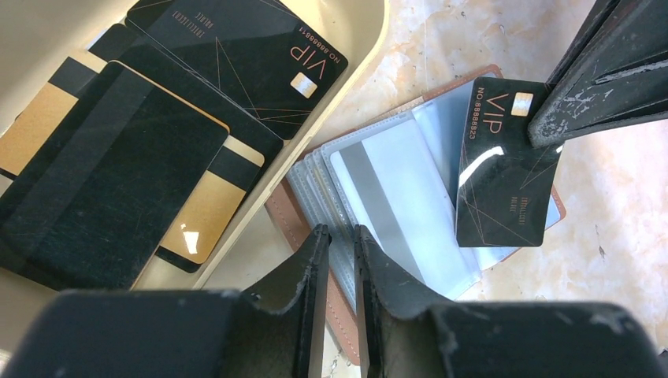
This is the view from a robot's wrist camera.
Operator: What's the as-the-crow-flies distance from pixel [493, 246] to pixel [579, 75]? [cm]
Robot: 8.8 centimeters
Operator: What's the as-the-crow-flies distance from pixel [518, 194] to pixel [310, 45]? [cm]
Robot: 12.8 centimeters
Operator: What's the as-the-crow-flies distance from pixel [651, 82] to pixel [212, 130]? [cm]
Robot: 19.1 centimeters
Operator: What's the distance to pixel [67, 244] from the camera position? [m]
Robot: 0.125 meters
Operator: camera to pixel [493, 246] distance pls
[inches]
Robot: 6.9 inches
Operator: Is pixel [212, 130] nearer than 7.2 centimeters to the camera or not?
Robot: no
